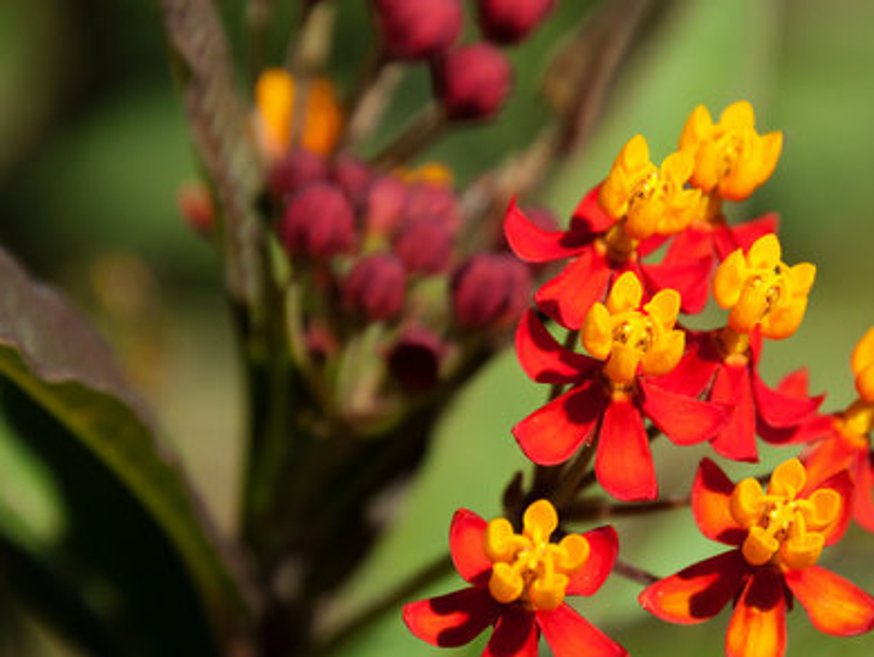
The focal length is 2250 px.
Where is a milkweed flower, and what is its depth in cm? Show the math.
Location: (767, 563)
Edge pixels: (689, 624), (848, 478)
Size in the image = √((848 - 689)² + (624 - 478)²) = 216 px
Actual size ≈ 1.3 cm
Distance = focal length × actual size / size in the image = 2250 × 1.3 / 216 = 13.5 cm
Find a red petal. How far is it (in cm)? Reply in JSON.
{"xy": [695, 590], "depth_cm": 13.2}
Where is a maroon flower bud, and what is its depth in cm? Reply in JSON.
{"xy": [471, 81], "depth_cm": 16.7}
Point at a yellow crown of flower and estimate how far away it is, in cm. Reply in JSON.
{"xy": [635, 332], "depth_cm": 13.2}
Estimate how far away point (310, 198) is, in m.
0.145
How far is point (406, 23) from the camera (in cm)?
16.2
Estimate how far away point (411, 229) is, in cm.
15.4
